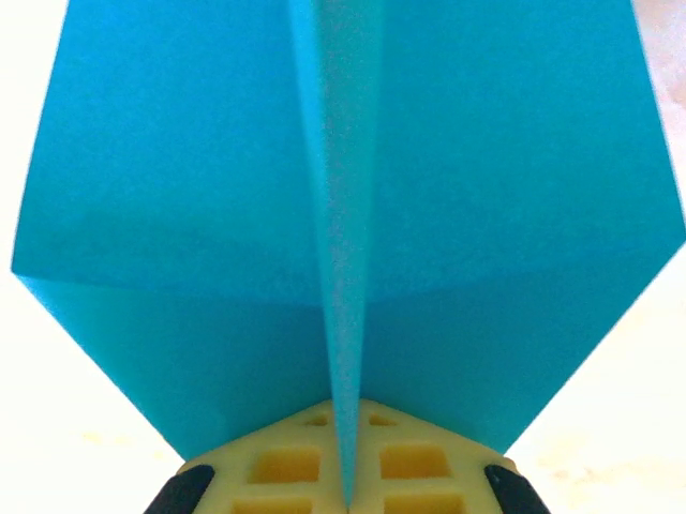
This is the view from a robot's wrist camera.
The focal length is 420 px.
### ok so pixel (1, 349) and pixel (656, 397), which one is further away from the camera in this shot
pixel (1, 349)

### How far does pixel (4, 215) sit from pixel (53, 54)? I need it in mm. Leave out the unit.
68

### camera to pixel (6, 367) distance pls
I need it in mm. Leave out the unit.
188

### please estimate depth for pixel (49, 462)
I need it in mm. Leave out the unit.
197

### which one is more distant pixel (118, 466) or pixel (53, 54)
pixel (118, 466)

